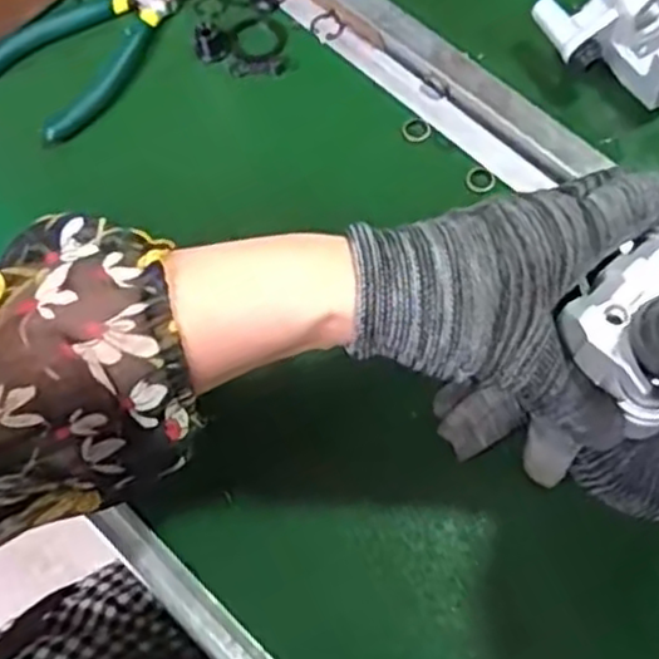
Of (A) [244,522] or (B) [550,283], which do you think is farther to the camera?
(A) [244,522]

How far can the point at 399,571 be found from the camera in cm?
37.7

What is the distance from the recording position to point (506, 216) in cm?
31.6

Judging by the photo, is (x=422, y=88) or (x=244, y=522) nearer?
(x=244, y=522)

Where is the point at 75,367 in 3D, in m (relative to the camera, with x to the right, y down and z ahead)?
(-0.087, 0.013, 0.303)

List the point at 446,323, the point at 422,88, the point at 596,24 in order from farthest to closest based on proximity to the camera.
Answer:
the point at 422,88 → the point at 596,24 → the point at 446,323

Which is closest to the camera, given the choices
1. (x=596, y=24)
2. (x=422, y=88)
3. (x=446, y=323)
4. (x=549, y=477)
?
(x=446, y=323)

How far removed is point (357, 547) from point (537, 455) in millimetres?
92

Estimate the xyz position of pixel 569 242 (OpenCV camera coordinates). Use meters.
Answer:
(0.089, -0.032, 0.308)

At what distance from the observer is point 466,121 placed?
46.2 cm

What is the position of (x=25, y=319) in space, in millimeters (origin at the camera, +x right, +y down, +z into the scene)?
(-103, -3, 300)

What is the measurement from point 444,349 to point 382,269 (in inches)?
1.49

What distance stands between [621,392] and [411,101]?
22.0 centimetres

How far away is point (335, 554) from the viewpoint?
1.268ft

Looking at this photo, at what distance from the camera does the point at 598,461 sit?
0.358 metres

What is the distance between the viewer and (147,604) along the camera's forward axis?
19.34 inches

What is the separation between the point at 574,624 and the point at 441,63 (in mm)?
300

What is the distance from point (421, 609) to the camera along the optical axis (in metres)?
0.368

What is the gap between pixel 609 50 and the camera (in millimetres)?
437

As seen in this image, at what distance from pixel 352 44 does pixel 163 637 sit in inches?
13.61

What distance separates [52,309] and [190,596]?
153 millimetres

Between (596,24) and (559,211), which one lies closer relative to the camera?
(559,211)

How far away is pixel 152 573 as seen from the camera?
386mm
